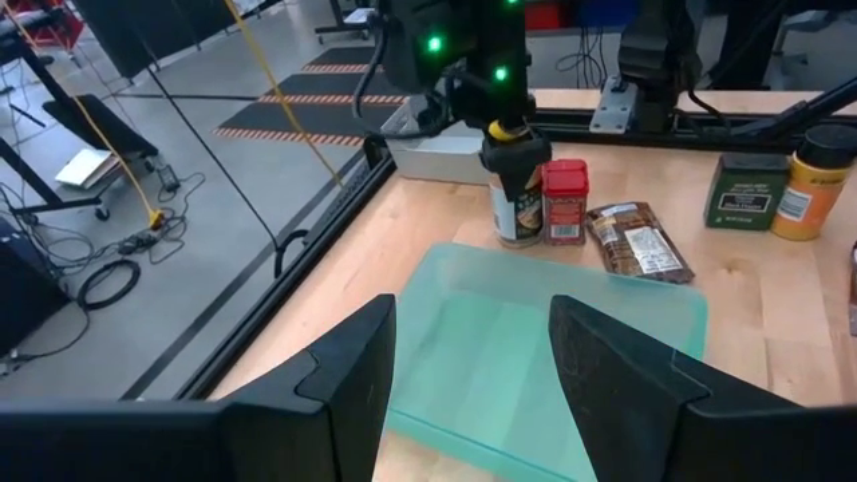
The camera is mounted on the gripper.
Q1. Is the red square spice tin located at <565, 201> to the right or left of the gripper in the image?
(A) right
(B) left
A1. A

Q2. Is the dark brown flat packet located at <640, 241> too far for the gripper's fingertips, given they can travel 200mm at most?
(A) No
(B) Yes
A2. B

